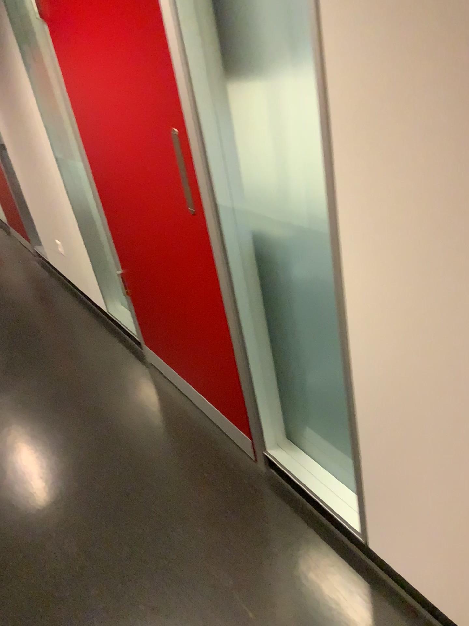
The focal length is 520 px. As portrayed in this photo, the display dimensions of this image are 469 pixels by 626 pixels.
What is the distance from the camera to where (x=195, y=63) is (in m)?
1.21

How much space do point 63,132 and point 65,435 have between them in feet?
4.44

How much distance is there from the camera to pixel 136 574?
1511 mm

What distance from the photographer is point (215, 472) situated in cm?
182

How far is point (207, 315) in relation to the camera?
1668mm

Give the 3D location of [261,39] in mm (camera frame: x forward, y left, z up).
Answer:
(1098, -59, 565)

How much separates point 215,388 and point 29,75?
1.69 meters

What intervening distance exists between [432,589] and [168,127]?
1.29 metres

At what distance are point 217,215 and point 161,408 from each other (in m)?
1.11

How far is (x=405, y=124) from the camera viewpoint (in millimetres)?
748

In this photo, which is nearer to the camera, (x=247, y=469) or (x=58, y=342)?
(x=247, y=469)

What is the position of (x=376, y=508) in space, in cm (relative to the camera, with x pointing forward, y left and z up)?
(125, -34, -49)

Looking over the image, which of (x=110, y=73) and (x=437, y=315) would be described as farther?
(x=110, y=73)

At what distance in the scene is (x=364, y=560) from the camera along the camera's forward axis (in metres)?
1.41

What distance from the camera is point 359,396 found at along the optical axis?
1123mm

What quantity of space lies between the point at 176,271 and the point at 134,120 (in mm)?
498

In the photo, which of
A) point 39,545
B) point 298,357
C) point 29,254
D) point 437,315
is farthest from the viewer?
point 29,254

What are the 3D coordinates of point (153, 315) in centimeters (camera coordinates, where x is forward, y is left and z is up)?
(218, 33, -4)

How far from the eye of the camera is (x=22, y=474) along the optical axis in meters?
1.98

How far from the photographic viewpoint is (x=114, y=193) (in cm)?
198

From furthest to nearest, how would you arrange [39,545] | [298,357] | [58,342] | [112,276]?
[58,342]
[112,276]
[39,545]
[298,357]

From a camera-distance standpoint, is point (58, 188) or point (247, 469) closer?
point (247, 469)

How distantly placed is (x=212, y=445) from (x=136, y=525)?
405 mm
